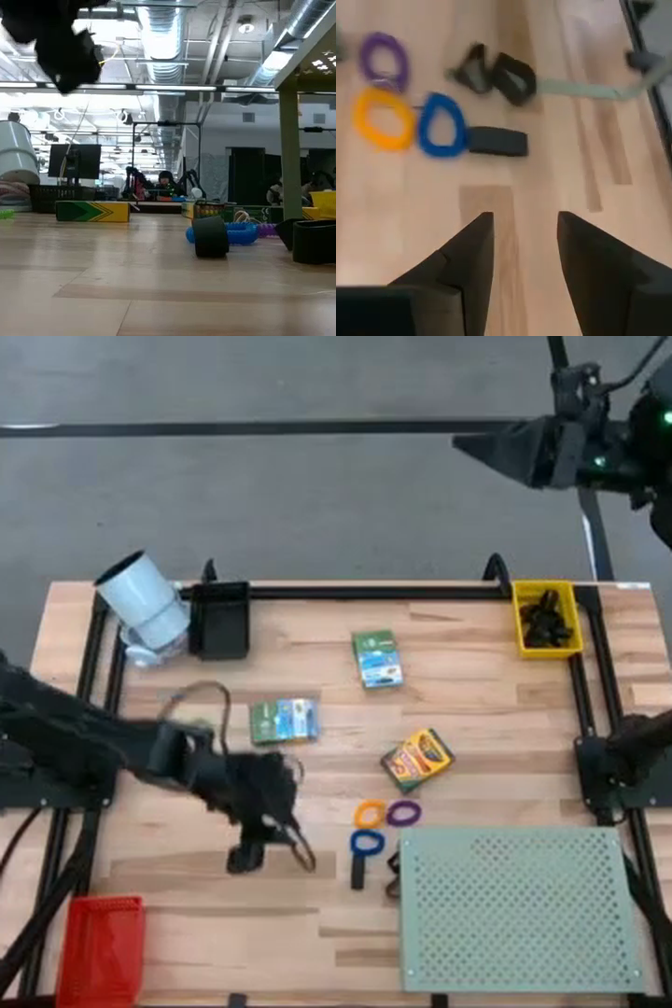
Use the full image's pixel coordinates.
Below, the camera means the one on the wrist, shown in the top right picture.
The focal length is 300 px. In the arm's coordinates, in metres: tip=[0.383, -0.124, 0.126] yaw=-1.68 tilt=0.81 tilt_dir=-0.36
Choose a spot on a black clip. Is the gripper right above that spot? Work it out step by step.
Black clip: pixel (496, 142)
Spot straight below the gripper: (469, 267)
Gap right in the image ≈ 0.017 m
Gap up in the image ≈ 0.102 m
Image right, in the arm's axes = (cos(yaw), sin(yaw)) = (cos(-1.68), sin(-1.68)) = (-0.109, -0.994)
Image up, in the arm's axes = (-sin(yaw), cos(yaw)) = (0.994, -0.109)
Move = gap right × image right + gap up × image up = 0.017 × (-0.109, -0.994) + 0.102 × (0.994, -0.109) = (0.100, -0.028) m
Goal = tip + move = (0.383, -0.124) + (0.100, -0.028) = (0.483, -0.152) m
Distance to move = √(0.100² + (-0.028)²) = 0.104 m
Lined up (within 0.02 m)? 0.104 ≥ 0.02, so no
